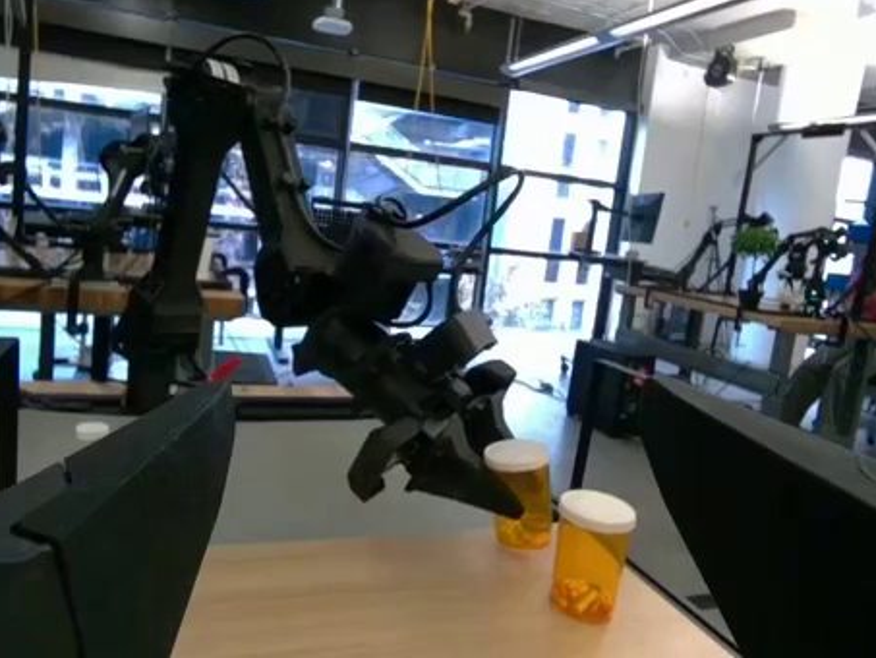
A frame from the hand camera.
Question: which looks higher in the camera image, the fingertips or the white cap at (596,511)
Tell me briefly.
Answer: The fingertips are higher in the camera image.

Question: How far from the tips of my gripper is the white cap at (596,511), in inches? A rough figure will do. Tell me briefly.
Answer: 13 inches.

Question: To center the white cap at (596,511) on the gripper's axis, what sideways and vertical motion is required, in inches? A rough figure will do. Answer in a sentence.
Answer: Move 5 inches right and 8 inches down.

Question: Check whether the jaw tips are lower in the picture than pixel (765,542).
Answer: No.

